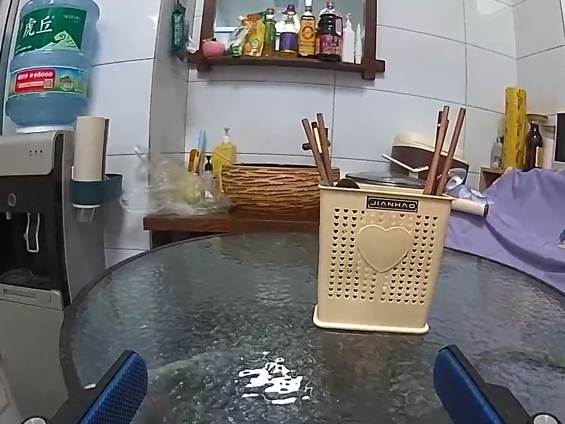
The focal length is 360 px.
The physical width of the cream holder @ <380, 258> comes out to 13.1 centimetres.
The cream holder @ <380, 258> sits 36.5 centimetres from the camera.
